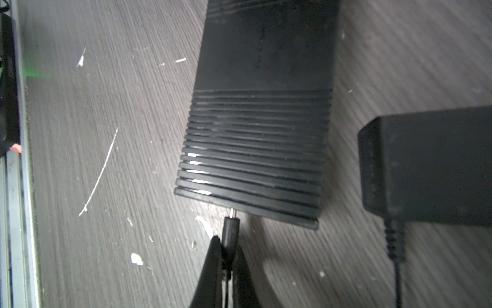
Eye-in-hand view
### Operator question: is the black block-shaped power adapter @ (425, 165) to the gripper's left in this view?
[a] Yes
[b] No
b

